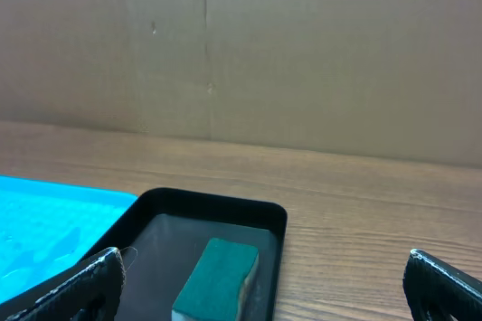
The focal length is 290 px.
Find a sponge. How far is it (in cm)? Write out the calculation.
Position in the image: (212, 297)
Endpoints: (190, 275), (246, 294)
Size in pixels = sqrt((246 - 190)^2 + (294 - 275)^2) = 59 px
Actual size: about 5.5 cm
Depth = focal length * actual size / size in pixels = 290 * 5.5 / 59 = 27.0 cm
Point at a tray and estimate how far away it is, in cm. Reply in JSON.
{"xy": [167, 226], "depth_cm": 38.0}
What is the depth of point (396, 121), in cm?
59.1
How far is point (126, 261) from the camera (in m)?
0.323
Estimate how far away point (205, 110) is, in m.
0.624
